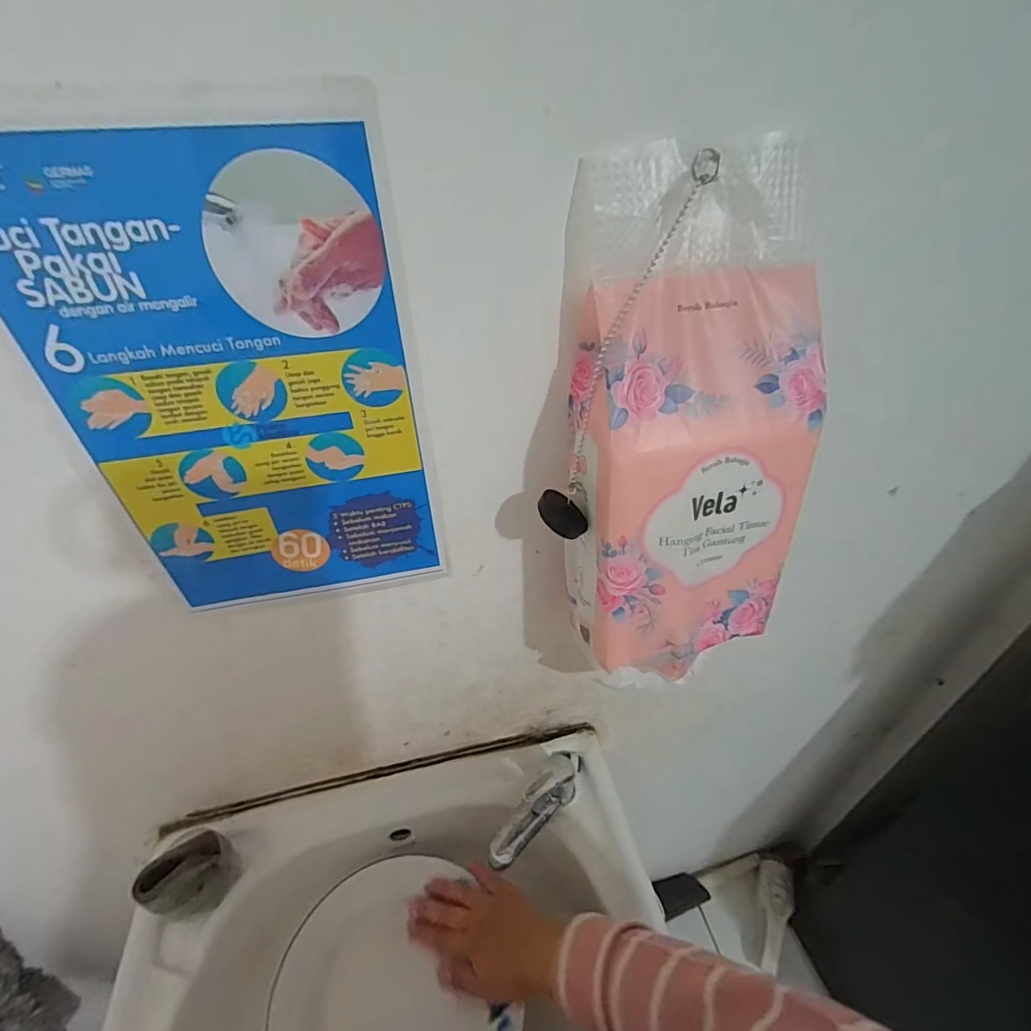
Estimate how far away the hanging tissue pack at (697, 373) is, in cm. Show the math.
Endpoints: (673, 141), (673, 678)
True size ~ 36.2 cm
Size in pixels = 678 - 141 = 537 px
Focal length ~ 490 px
Distance = focal length * true size / size in pixels = 490 * 36.2 / 537 = 33.0 cm
